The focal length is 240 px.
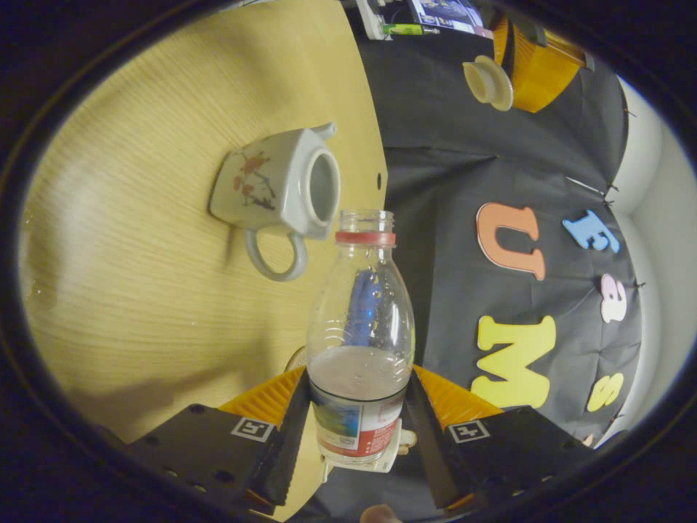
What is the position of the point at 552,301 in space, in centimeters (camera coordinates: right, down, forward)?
(65.1, 14.3, 51.6)

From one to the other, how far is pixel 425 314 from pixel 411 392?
51.6 cm

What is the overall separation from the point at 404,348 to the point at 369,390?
0.029m

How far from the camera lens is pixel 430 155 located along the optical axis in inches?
35.87

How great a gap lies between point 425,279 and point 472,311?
169 millimetres

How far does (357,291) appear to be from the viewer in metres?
0.101

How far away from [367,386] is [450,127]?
106.4cm

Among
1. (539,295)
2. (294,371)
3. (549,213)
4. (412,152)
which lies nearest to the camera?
(294,371)

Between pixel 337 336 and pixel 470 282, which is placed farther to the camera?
pixel 470 282

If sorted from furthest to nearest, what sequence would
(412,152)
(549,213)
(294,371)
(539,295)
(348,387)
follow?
1. (412,152)
2. (549,213)
3. (539,295)
4. (294,371)
5. (348,387)

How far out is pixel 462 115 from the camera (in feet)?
2.200

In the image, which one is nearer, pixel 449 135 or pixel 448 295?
pixel 448 295

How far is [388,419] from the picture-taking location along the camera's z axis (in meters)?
0.099

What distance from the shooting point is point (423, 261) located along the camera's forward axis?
646mm

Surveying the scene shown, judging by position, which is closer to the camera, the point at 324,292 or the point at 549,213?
the point at 324,292

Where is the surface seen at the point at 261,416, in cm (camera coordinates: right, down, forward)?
(-3.9, 7.4, 7.3)

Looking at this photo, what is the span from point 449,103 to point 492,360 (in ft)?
3.319

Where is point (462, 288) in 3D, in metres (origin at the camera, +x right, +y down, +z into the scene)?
(0.320, 0.084, 0.591)

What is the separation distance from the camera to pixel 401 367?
0.100 m

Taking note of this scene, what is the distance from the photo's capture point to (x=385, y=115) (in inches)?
30.44

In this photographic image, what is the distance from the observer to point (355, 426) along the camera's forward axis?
0.095 m

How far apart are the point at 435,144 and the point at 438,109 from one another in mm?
241

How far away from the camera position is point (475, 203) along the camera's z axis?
727mm
